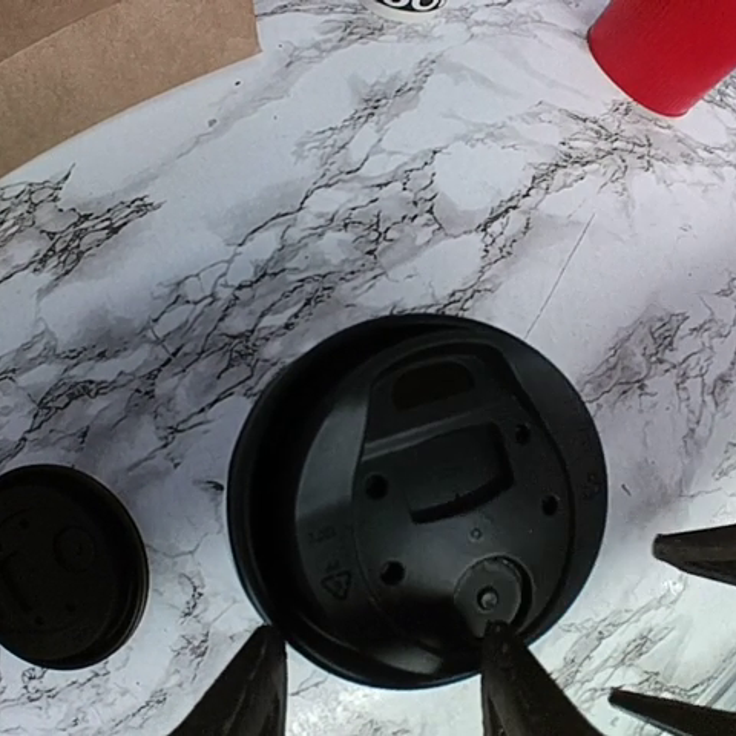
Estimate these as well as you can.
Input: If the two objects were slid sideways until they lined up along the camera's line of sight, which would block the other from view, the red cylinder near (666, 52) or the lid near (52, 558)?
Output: the lid
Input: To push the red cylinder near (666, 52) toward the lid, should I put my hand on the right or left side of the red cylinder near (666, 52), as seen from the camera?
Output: right
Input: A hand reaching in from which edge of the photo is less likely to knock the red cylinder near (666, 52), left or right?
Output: left
